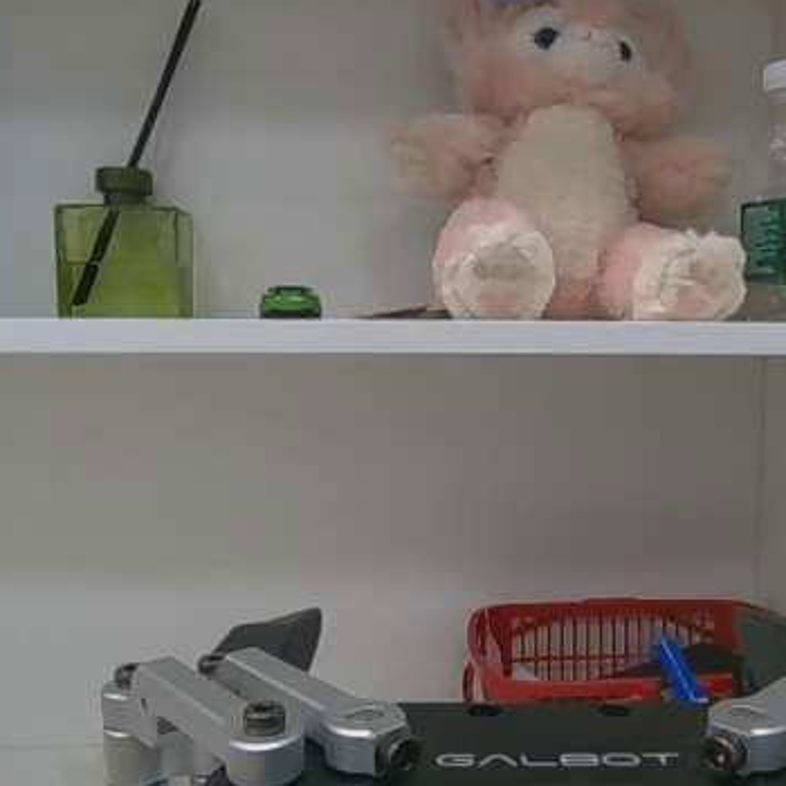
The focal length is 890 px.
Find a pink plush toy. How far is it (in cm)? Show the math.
Location: (562, 169)
Endpoints: (396, 143), (710, 143)
Size in the image = 710 - 396 = 314 px
Physical size ~ 22.3 cm
Distance = focal length * physical size / size in the image = 890 * 22.3 / 314 = 63.2 cm
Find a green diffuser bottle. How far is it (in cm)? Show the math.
Location: (124, 248)
Endpoints: (57, 242), (192, 242)
Size in the image = 192 - 57 = 135 px
Physical size ~ 9.7 cm
Distance = focal length * physical size / size in the image = 890 * 9.7 / 135 = 63.9 cm
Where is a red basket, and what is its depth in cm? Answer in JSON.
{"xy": [562, 645], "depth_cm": 74.6}
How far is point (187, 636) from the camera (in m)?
0.73
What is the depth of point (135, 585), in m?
0.72
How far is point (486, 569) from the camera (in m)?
0.74
